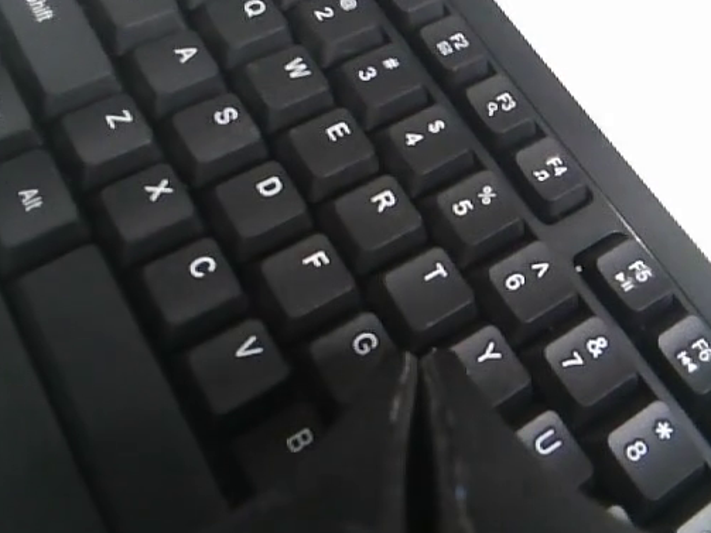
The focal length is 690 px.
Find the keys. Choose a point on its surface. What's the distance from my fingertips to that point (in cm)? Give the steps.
Where the fingertips would meet: at (418, 440), depth ≈ 12.0 cm
Keys: at (267, 200), depth ≈ 13.9 cm
Forward = object depth - fingertip depth = 13.9 - 12.0 = 1.9 cm
Right of the fingertips ≈ -3.0 cm
Down from the fingertips ≈ -4.3 cm
Straight-line distance = √(forward² + right² + down²) = √(1.9² + (-3.0)² + (-4.3)²) = 5.6 cm
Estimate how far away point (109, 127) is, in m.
0.14
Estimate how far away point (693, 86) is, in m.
0.20
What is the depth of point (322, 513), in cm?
6.6
